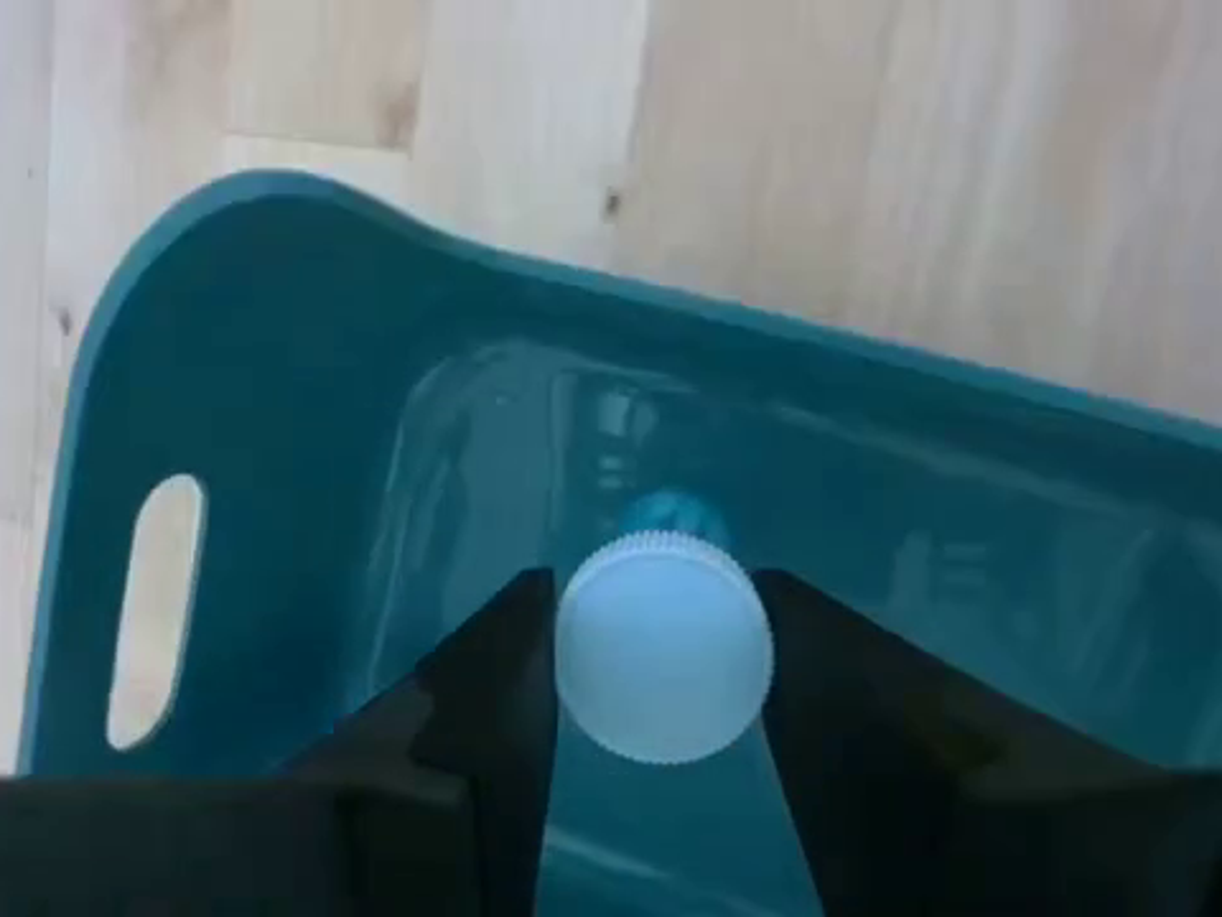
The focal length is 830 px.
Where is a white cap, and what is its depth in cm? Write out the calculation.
Position in the image: (665, 653)
Opposite edges: (664, 533), (664, 762)
Size in pixels = 762 − 533 = 229 px
Real size ≈ 2.7 cm
Depth = focal length × real size / size in pixels = 830 × 2.7 / 229 = 9.8 cm
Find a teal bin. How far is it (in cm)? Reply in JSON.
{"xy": [434, 403], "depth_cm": 17.8}
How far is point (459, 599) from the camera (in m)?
0.184
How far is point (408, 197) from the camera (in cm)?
17.7
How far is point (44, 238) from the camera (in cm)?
19.8
